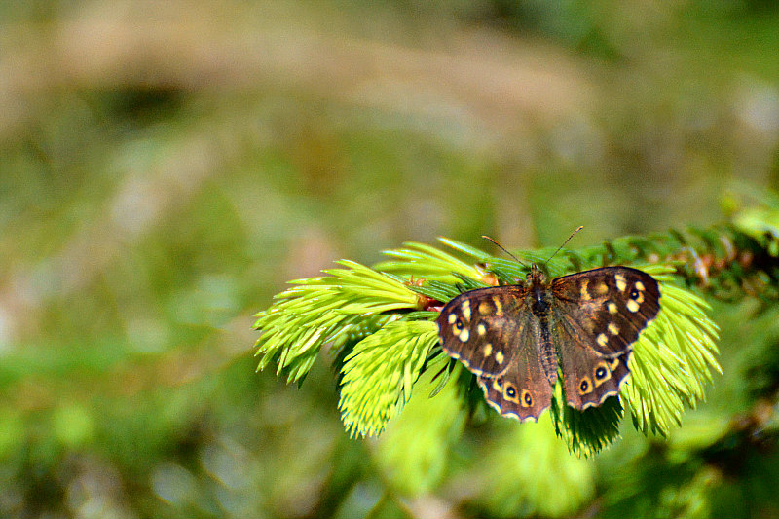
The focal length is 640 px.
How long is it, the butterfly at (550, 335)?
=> 4.4 cm
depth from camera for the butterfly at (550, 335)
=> 13.8 cm
